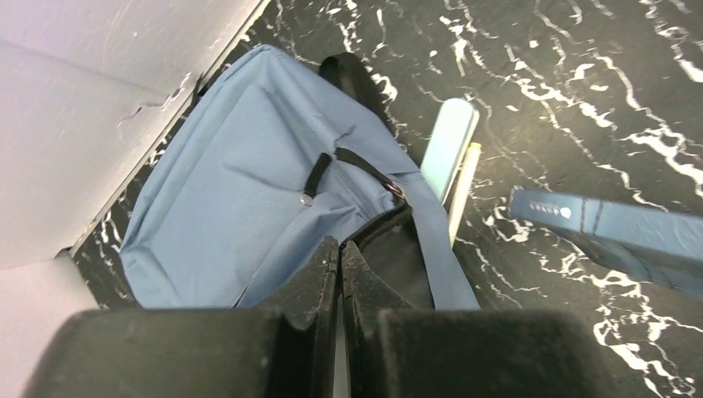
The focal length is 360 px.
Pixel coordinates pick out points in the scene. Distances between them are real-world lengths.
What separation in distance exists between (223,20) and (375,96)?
0.227 m

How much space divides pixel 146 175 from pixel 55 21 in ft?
0.755

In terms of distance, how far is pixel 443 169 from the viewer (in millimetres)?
321

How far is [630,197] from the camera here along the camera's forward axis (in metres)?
0.302

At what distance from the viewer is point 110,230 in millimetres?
565

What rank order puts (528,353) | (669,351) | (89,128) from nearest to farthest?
(528,353) < (669,351) < (89,128)

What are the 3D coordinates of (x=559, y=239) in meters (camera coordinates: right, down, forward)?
(0.195, 0.033, 0.324)

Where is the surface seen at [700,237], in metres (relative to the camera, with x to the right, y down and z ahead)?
(0.130, 0.013, 0.129)

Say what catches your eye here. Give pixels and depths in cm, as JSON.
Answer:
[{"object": "pale-blue stapler", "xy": [448, 145], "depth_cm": 31.4}]

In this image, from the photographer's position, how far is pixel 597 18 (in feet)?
1.000

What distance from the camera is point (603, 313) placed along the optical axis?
313 millimetres

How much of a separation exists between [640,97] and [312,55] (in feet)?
1.042

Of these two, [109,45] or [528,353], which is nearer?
[528,353]

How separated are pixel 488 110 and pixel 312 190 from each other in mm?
192

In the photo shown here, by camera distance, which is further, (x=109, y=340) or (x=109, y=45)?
(x=109, y=45)

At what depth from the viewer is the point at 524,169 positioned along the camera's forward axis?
33.2 centimetres

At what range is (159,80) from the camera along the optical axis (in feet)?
1.525

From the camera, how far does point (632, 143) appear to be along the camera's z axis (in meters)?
0.300
